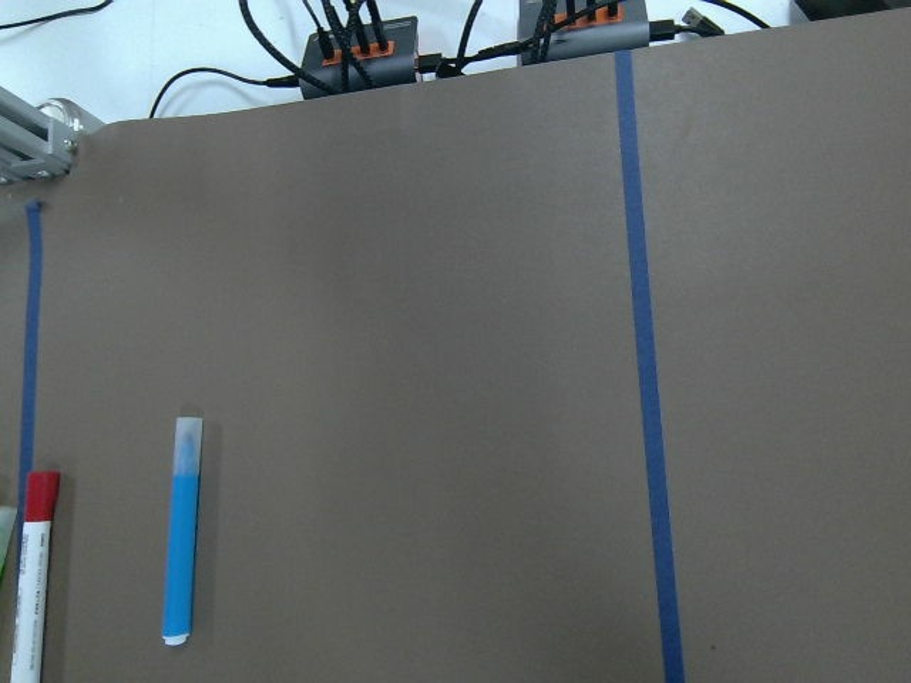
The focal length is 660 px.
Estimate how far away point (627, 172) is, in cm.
38.9
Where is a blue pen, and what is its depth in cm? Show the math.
Pixel: (188, 437)
Edges: (175, 645), (188, 416)
Span in the image = √((188 - 175)² + (645 - 416)²) = 229 px
Real span ≈ 13.4 cm
Distance = focal length × real span / span in the image = 660 × 13.4 / 229 = 38.6 cm
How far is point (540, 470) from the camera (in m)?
0.37
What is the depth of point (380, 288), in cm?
40.6
